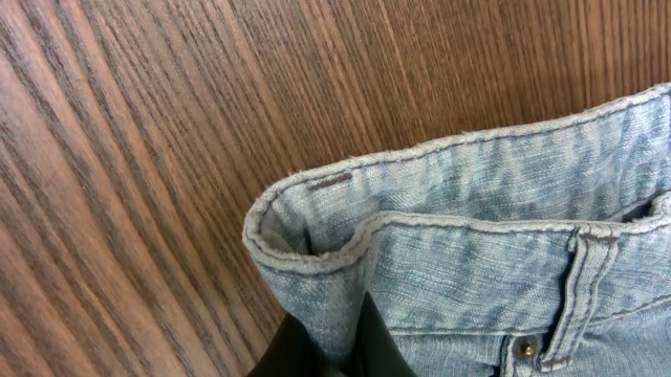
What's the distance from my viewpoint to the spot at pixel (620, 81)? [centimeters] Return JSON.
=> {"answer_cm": 11.1}
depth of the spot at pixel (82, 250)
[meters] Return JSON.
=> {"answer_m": 0.082}
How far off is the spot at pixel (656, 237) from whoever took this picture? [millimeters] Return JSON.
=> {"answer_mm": 118}
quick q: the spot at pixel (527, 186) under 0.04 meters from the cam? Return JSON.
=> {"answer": false}
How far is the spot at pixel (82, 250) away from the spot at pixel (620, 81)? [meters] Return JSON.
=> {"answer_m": 0.167}
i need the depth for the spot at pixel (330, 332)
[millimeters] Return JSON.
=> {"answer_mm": 70}
